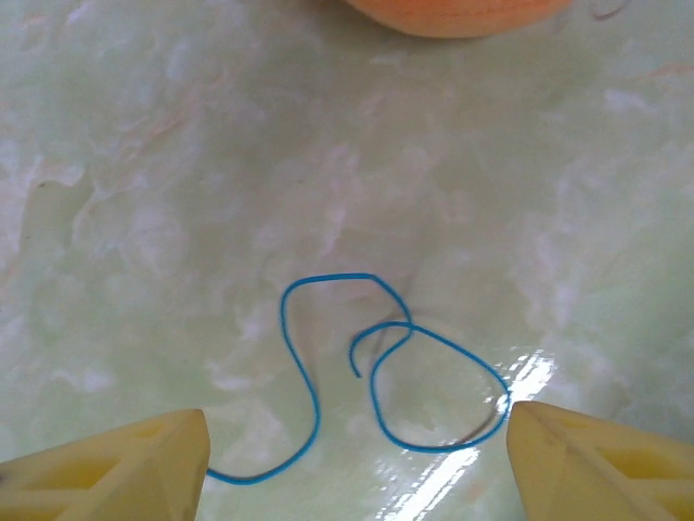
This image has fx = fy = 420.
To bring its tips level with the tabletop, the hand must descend 88 mm.
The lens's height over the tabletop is 182 mm.
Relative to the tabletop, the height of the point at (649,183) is 0 mm.
